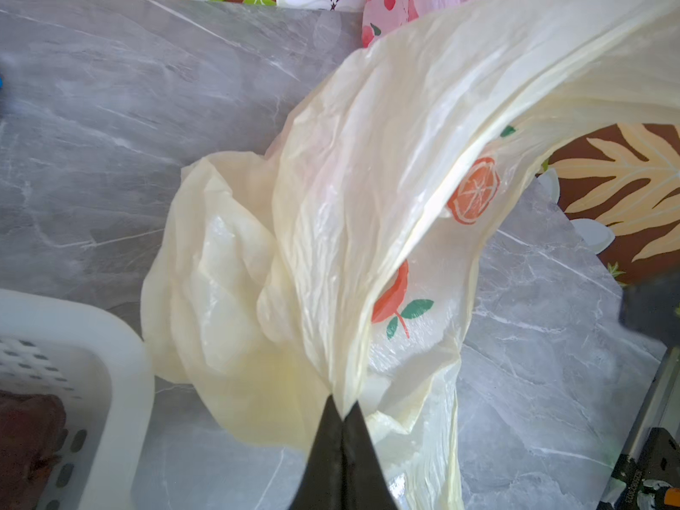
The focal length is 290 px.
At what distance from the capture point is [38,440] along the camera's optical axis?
0.428 ft

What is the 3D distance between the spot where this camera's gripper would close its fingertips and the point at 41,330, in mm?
118

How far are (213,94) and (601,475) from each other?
569mm

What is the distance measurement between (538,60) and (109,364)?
183 millimetres

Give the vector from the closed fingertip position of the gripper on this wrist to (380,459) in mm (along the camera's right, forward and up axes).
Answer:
(21, 58, -53)

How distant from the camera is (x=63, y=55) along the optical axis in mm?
276

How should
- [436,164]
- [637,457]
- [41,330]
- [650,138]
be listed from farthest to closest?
[650,138], [637,457], [41,330], [436,164]

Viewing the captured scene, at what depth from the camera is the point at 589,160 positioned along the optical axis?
0.485 m

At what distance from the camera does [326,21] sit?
1.543 ft

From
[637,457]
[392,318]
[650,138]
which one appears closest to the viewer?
[392,318]

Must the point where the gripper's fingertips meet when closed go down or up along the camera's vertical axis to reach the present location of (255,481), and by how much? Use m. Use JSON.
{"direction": "down", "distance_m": 0.096}

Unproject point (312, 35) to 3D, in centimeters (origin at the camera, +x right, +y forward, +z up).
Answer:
(-4.3, 43.8, 31.7)

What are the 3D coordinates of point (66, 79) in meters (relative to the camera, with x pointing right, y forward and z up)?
(-0.258, 0.268, 0.156)

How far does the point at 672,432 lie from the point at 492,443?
0.945 ft

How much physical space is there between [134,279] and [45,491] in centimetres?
12.2

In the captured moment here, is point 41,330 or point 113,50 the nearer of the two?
point 41,330

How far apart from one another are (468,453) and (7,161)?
44.5 centimetres

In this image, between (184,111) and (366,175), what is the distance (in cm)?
29.2

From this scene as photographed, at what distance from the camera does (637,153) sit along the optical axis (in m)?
0.435

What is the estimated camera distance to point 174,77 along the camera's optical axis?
313mm

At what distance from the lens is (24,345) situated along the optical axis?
11.8 cm

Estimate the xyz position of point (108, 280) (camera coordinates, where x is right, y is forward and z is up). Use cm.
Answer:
(-17.4, 21.5, -1.8)

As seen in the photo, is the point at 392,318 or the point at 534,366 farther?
the point at 534,366

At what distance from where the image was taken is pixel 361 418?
0.269 ft

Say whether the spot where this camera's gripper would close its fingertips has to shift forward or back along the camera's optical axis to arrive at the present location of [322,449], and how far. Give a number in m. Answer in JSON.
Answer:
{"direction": "back", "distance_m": 0.025}

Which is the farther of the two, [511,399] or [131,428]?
[511,399]

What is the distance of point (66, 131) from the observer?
248 millimetres
